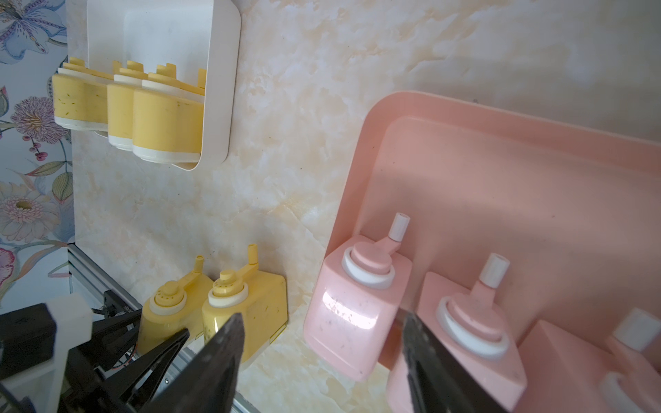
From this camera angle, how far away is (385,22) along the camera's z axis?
7.47 inches

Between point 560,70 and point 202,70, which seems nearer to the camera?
point 560,70

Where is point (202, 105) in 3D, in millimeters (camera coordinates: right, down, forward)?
(-127, -91, 243)

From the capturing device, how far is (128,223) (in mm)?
423

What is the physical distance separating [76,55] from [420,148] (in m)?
0.653

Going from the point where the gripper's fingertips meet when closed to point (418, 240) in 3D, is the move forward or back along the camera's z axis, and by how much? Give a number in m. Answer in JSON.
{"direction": "forward", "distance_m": 0.099}

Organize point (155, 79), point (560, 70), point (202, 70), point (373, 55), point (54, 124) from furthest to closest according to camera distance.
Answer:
point (54, 124), point (202, 70), point (155, 79), point (373, 55), point (560, 70)

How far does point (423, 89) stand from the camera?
18.2 cm

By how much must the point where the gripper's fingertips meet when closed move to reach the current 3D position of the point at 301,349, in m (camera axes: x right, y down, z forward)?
(-0.026, 0.114, 0.174)

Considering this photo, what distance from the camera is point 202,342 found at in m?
0.364

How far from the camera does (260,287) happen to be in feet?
0.783

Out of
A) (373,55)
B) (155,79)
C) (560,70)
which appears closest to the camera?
(560,70)

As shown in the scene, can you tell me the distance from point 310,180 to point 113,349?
0.282 metres

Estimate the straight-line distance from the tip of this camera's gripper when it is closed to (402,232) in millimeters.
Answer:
110

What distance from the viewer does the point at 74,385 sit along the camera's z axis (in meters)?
0.199

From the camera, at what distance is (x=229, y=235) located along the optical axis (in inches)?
11.90

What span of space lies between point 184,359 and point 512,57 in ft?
1.820

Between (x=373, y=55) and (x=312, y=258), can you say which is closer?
(x=373, y=55)

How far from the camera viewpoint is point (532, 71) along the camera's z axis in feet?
0.500

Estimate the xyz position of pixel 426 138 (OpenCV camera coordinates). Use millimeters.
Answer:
(82, -44, 183)

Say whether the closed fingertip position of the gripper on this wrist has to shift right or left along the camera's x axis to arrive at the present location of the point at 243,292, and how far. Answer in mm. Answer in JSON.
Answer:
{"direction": "left", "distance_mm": 75}

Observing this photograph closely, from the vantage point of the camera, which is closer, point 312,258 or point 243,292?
point 243,292

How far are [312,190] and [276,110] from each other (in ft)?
0.293

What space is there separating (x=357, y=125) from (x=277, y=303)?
7.61 inches

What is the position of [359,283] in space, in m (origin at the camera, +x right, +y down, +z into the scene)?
(0.023, 0.049, 0.142)

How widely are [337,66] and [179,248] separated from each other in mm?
333

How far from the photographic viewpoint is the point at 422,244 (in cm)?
19.3
